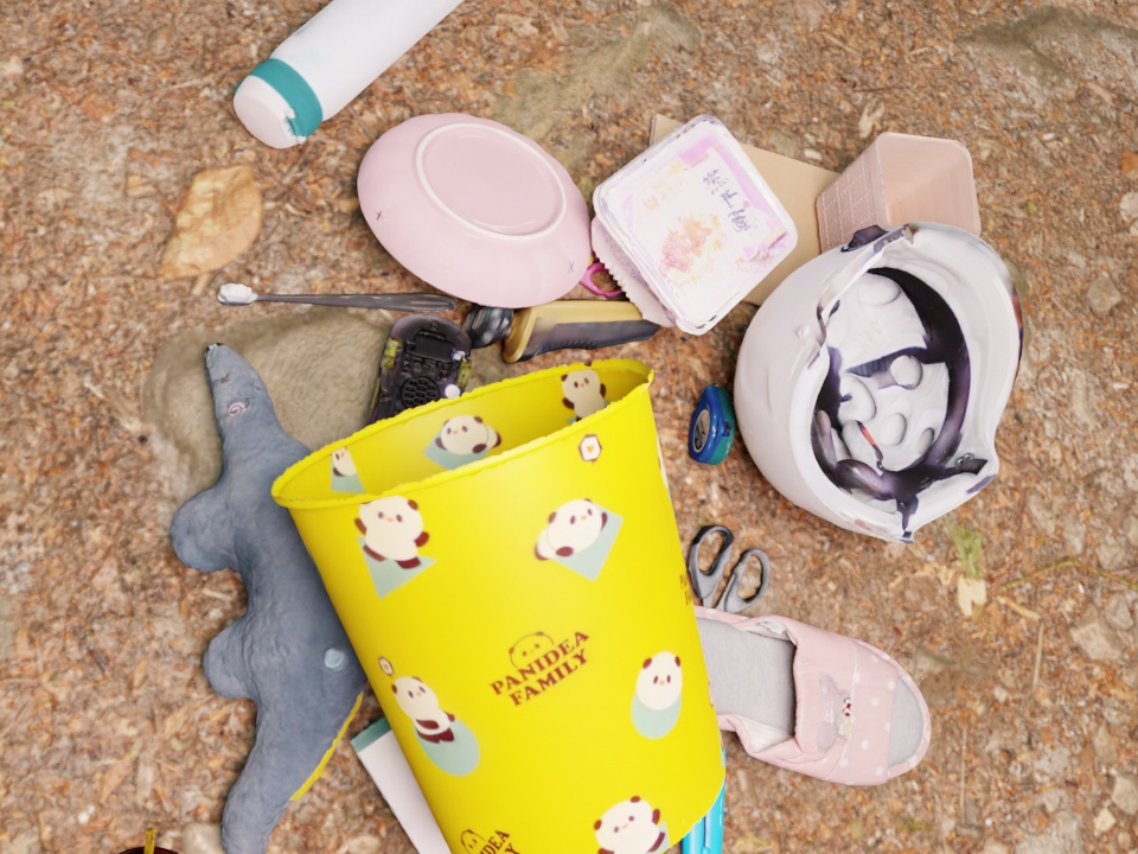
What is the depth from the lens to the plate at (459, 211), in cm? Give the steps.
Edges: (360, 211), (588, 211)
Real span across the view ~ 17.5 cm
Span in pixels = 588 - 360 = 228 px
Focal length ~ 1090 px
Depth = focal length * real span / span in pixels = 1090 * 17.5 / 228 = 83.7 cm
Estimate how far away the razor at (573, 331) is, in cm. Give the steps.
Edges: (468, 336), (657, 325)
Real span across the view ~ 15.0 cm
Span in pixels = sqrt((657 - 468)**2 + (336 - 325)**2) = 189 px
Depth = focal length * real span / span in pixels = 1090 * 15.0 / 189 = 86.5 cm
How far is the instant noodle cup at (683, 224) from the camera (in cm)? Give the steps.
Edges: (635, 157), (742, 299)
Real span across the view ~ 14.2 cm
Span in pixels = sqrt((742 - 635)**2 + (299 - 157)**2) = 178 px
Depth = focal length * real span / span in pixels = 1090 * 14.2 / 178 = 87.0 cm
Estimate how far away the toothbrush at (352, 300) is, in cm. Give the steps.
Edges: (218, 294), (456, 302)
Real span across the view ~ 18.2 cm
Span in pixels = sqrt((456 - 218)**2 + (302 - 294)**2) = 238 px
Depth = focal length * real span / span in pixels = 1090 * 18.2 / 238 = 83.4 cm
